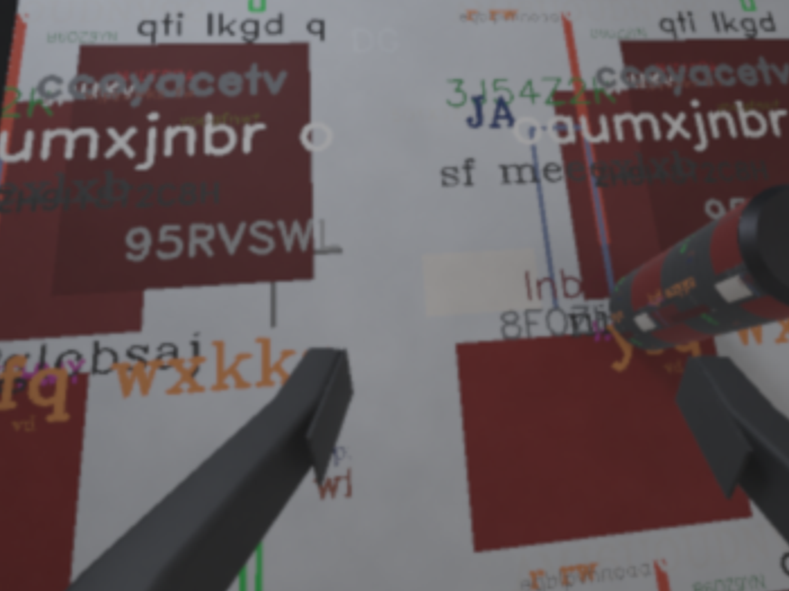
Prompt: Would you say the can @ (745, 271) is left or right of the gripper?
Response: right

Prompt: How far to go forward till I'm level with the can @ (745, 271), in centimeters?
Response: 7.4

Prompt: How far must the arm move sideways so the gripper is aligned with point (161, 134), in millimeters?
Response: left: 221

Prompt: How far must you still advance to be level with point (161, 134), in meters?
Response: 0.220

